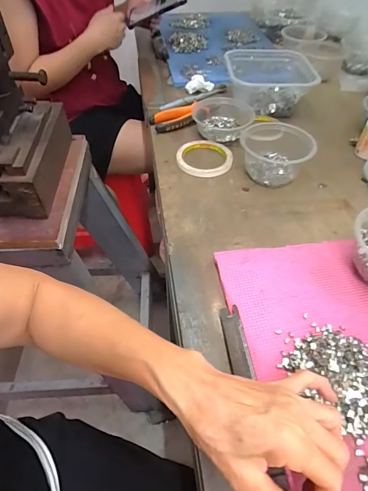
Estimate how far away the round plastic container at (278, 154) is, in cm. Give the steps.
Edges: (240, 144), (317, 144)
Real size ~ 12.9 cm
Size in the image = 317 - 240 = 77 px
Focal length ~ 320 px
Distance from the camera = focal length * real size / size in the image = 320 * 12.9 / 77 = 53.6 cm
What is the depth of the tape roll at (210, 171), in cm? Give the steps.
Edges: (175, 158), (233, 158)
Real size ~ 10.1 cm
Size in the image = 233 - 175 = 58 px
Distance from the camera = focal length * real size / size in the image = 320 * 10.1 / 58 = 55.7 cm
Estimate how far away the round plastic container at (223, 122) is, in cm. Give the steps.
Edges: (192, 117), (254, 117)
Real size ~ 12.1 cm
Size in the image = 254 - 192 = 62 px
Distance from the camera = focal length * real size / size in the image = 320 * 12.1 / 62 = 62.5 cm
